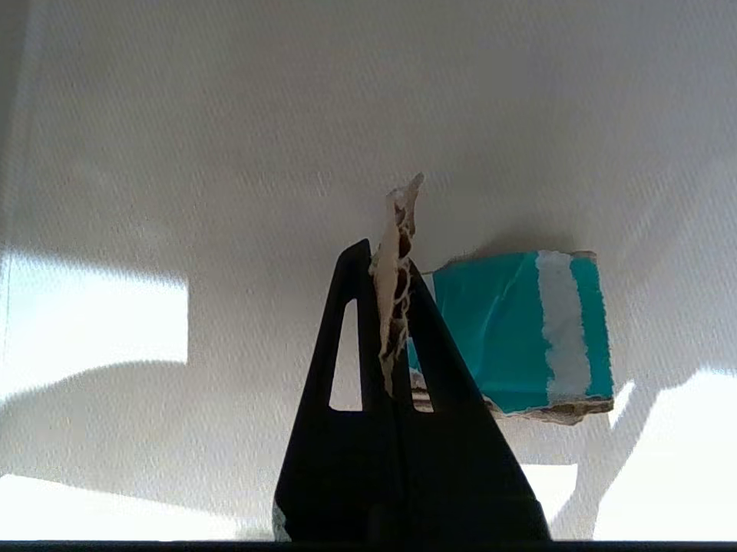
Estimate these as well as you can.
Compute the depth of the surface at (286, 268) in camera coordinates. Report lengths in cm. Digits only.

15.6

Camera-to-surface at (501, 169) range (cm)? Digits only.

16.0

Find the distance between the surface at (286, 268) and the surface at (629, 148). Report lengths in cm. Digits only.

11.4

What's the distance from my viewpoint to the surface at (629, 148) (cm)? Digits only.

16.2

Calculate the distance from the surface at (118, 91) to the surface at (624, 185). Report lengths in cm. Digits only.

16.2

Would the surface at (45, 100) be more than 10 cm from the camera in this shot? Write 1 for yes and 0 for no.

1

